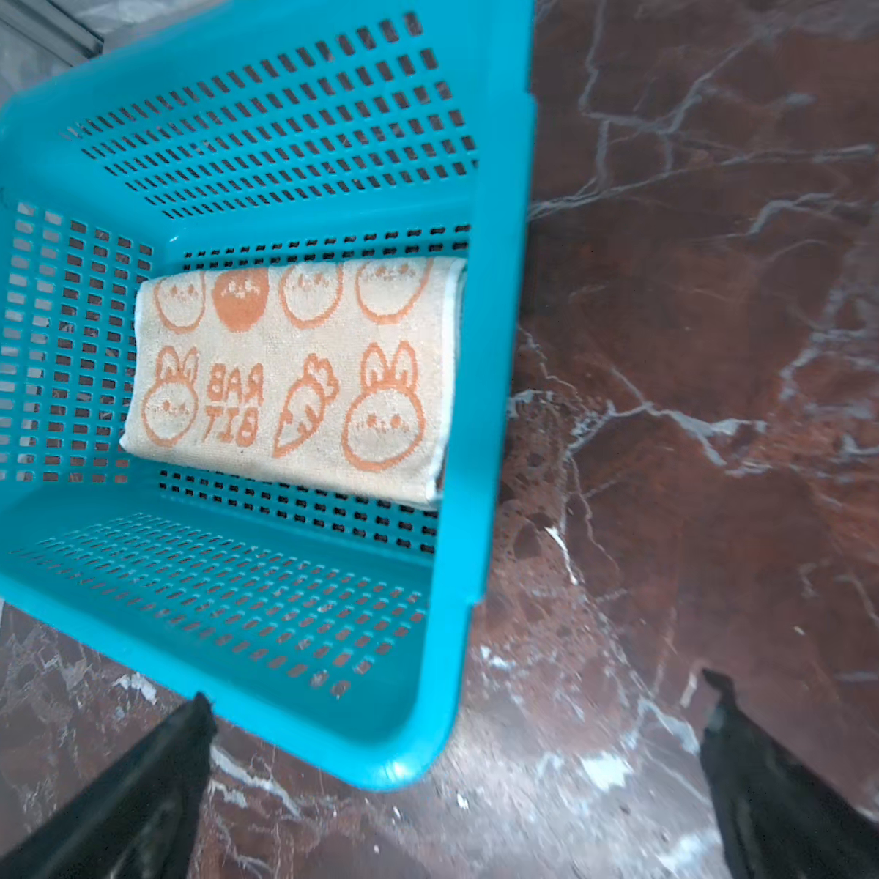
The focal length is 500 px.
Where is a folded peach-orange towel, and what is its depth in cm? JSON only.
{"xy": [289, 372], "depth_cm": 29.9}
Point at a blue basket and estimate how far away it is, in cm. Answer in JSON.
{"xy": [496, 305], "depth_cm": 14.6}
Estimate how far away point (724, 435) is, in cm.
20.9
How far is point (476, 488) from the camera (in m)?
0.145
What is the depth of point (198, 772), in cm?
8.9
